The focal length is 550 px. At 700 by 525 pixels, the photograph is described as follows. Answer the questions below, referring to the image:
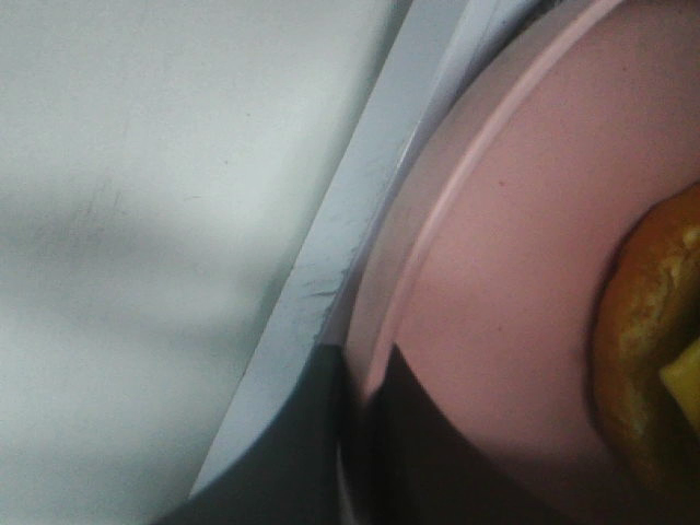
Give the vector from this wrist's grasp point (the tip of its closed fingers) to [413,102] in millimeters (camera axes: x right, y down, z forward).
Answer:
(16, -66, 17)

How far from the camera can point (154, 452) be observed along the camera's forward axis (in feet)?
0.59

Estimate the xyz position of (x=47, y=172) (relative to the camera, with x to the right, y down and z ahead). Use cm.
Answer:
(-8.0, -1.8, 14.6)

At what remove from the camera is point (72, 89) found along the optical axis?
0.14 m

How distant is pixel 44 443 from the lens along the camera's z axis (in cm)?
16.2

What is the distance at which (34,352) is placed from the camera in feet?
0.51

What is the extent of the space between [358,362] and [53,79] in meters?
0.11

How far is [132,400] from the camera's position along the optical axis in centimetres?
17.3

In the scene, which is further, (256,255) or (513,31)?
(256,255)

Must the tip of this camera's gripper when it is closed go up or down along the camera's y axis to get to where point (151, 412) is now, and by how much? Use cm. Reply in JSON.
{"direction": "down", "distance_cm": 2.4}

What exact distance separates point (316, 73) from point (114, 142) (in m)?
0.07

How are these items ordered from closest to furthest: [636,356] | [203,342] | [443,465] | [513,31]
[443,465] < [513,31] < [636,356] < [203,342]

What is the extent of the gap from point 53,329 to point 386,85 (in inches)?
4.54

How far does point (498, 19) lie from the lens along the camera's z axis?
137mm

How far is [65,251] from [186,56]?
6.4 centimetres

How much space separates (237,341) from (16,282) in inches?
2.67

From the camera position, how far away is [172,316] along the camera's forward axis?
0.567 ft

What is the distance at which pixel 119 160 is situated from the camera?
0.15 metres

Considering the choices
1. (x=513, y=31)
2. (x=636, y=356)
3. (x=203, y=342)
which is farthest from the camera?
(x=203, y=342)

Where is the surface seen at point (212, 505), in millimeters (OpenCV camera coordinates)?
(-16, 30, 63)

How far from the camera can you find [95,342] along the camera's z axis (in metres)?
0.16

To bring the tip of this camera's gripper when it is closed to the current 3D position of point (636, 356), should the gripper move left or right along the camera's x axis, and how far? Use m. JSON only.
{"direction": "right", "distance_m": 0.082}

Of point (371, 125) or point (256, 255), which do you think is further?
point (256, 255)

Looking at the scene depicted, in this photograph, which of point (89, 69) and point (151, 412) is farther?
point (151, 412)

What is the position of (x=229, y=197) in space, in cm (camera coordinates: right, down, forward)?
(-3.9, -1.4, 17.5)

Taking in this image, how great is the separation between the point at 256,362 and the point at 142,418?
5.1 cm

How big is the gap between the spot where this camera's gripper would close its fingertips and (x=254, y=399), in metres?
0.04
